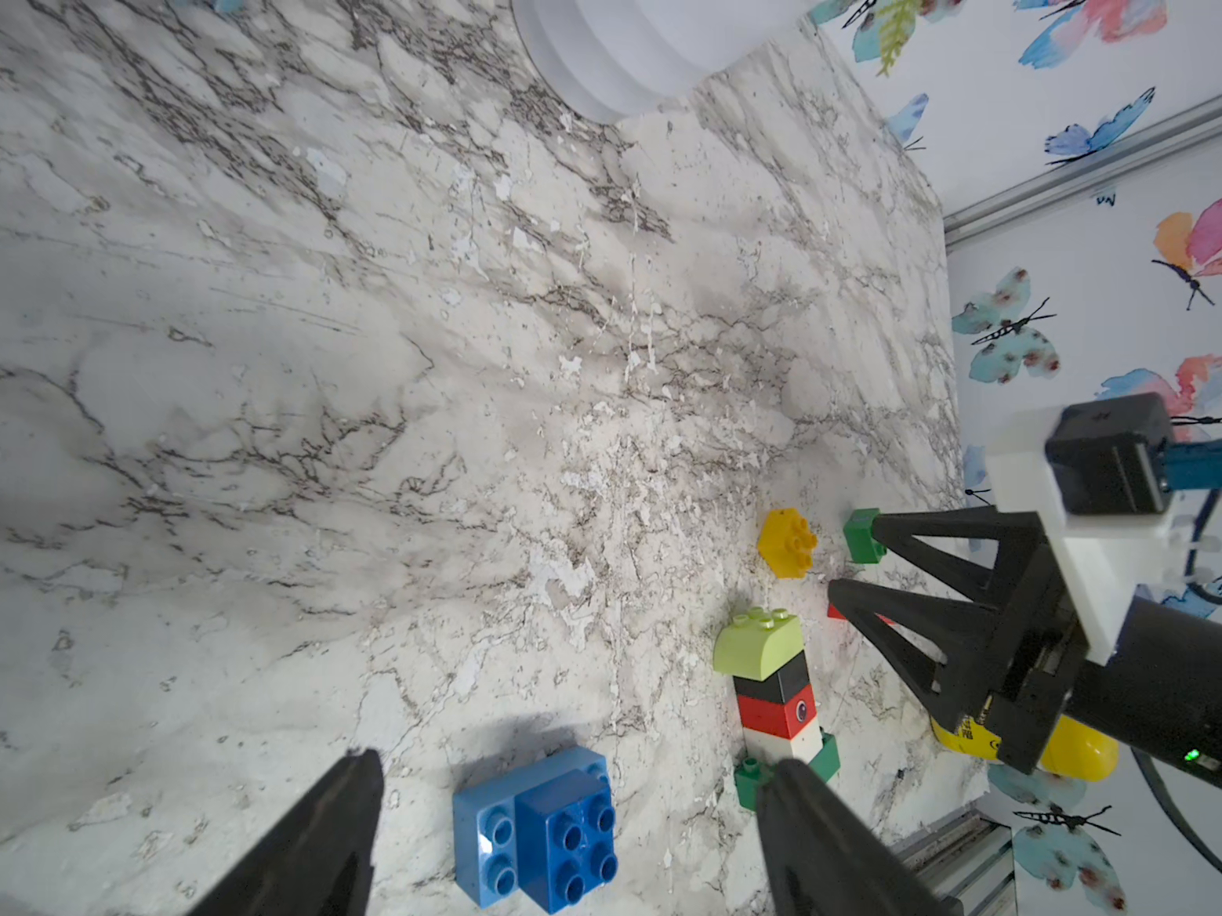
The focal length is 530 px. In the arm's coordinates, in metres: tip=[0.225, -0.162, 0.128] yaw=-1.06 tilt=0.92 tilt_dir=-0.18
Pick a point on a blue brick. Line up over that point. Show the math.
Blue brick: pixel (567, 814)
Going straight down, the gripper lands at: (345, 686)
Offset right in the image ~ 0.069 m
Offset up in the image ~ -0.043 m
Image right, in the arm's axes = (cos(yaw), sin(yaw)) = (cos(-1.06), sin(-1.06)) = (0.489, -0.872)
Image up, in the arm's axes = (-sin(yaw), cos(yaw)) = (0.872, 0.489)
Move = offset right * image right + offset up * image up = 0.069 * (0.489, -0.872) + (-0.043) * (0.872, 0.489) = (-0.004, -0.081) m
Goal = tip + move = (0.225, -0.162) + (-0.004, -0.081) = (0.221, -0.243) m
Distance to move = sqrt((-0.004)**2 + (-0.081)**2) = 0.081 m
Lined up before moving (within 0.02 m)? 0.081 >= 0.02, so no
